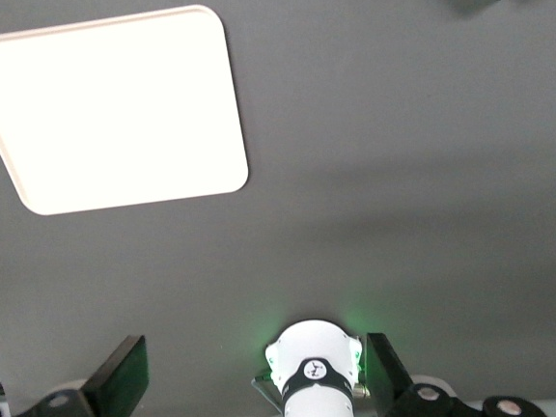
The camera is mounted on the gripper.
i need the depth for the point at (399, 323)
a: 1161 millimetres b: 240 millimetres c: 687 millimetres d: 406 millimetres
=> c: 687 millimetres
Which is nearer to the camera, would you say: the point at (533, 370) or the point at (6, 57)?
a: the point at (6, 57) b: the point at (533, 370)
=> a: the point at (6, 57)
How far is the point at (471, 136) from where the picture was taken?
a: 553 millimetres b: 284 millimetres
=> a: 553 millimetres
